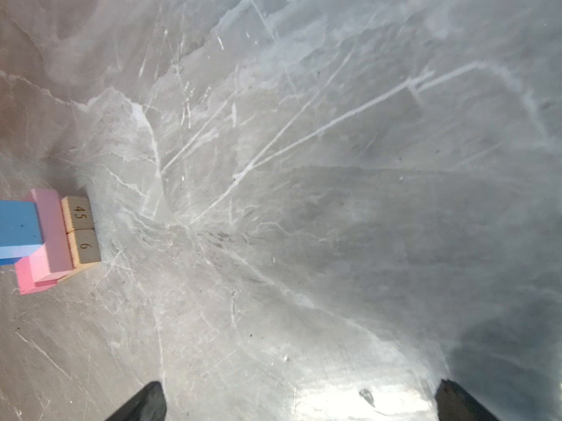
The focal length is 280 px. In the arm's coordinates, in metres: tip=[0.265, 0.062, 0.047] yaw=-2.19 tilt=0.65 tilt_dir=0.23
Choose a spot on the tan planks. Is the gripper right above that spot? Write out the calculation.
Tan planks: pixel (82, 235)
Spot straight below the gripper: (336, 352)
Error right in the image ≈ -0.200 m
Error up in the image ≈ 0.046 m
Image right, in the arm's axes = (cos(yaw), sin(yaw)) = (cos(-2.19), sin(-2.19)) = (-0.580, -0.814)
Image up, in the arm's axes = (-sin(yaw), cos(yaw)) = (0.814, -0.580)
Move = error right · image right + error up · image up = -0.200 · (-0.580, -0.814) + 0.046 · (0.814, -0.580) = (0.153, 0.136) m
Target = tip + move = (0.265, 0.062) + (0.153, 0.136) = (0.418, 0.198) m
Distance to move = √(0.153² + 0.136²) = 0.205 m
Lined up (within 0.02 m)? 0.205 ≥ 0.02, so no
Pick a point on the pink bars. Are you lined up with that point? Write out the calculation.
Pink bars: pixel (52, 232)
Spot straight below the gripper: (336, 352)
Error right in the image ≈ -0.210 m
Error up in the image ≈ 0.050 m
Image right, in the arm's axes = (cos(yaw), sin(yaw)) = (cos(-2.19), sin(-2.19)) = (-0.580, -0.814)
Image up, in the arm's axes = (-sin(yaw), cos(yaw)) = (0.814, -0.580)
Move = error right · image right + error up · image up = -0.210 · (-0.580, -0.814) + 0.050 · (0.814, -0.580) = (0.162, 0.142) m
Target = tip + move = (0.265, 0.062) + (0.162, 0.142) = (0.427, 0.204) m
Distance to move = √(0.162² + 0.142²) = 0.215 m
Lined up (within 0.02 m)? 0.215 ≥ 0.02, so no
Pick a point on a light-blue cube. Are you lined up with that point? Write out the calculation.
Light-blue cube: pixel (7, 226)
Spot straight below the gripper: (336, 352)
Error right in the image ≈ -0.210 m
Error up in the image ≈ 0.055 m
Image right, in the arm's axes = (cos(yaw), sin(yaw)) = (cos(-2.19), sin(-2.19)) = (-0.580, -0.814)
Image up, in the arm's axes = (-sin(yaw), cos(yaw)) = (0.814, -0.580)
Move = error right · image right + error up · image up = -0.210 · (-0.580, -0.814) + 0.055 · (0.814, -0.580) = (0.167, 0.139) m
Target = tip + move = (0.265, 0.062) + (0.167, 0.139) = (0.432, 0.201) m
Distance to move = √(0.167² + 0.139²) = 0.217 m
Lined up (within 0.02 m)? 0.217 ≥ 0.02, so no
